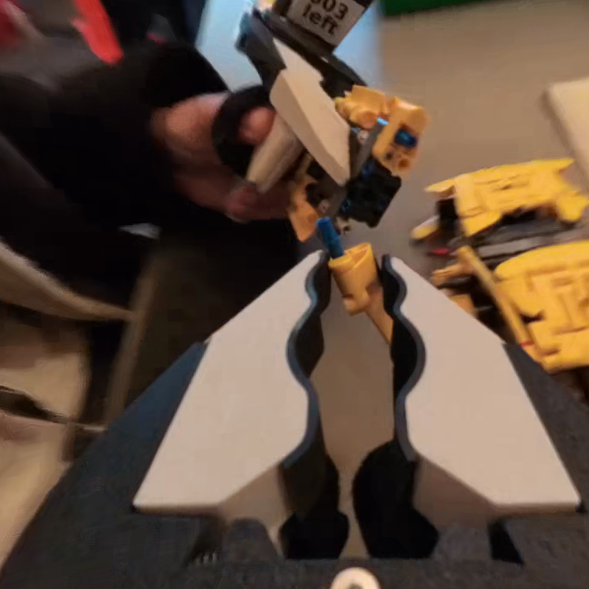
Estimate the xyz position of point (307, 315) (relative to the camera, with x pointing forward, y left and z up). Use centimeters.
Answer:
(10.4, -0.5, -0.5)

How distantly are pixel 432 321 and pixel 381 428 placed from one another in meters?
0.156

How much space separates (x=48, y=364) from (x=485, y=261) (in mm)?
309

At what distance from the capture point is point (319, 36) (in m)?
0.279

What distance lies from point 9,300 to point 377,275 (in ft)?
0.804

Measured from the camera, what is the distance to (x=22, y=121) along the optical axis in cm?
33.5

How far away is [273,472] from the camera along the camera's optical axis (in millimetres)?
68

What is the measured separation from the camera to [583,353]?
15.9 centimetres

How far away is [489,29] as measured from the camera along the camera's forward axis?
0.429 meters

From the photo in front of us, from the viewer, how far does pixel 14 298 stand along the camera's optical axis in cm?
28.9

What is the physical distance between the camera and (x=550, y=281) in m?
0.181

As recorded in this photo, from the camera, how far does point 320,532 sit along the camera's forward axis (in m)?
0.213

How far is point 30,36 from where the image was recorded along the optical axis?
2.809 metres

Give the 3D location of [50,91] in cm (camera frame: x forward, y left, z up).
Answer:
(34.6, 16.9, 14.6)

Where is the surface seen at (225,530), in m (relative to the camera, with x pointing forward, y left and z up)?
(0.065, 0.009, -0.035)
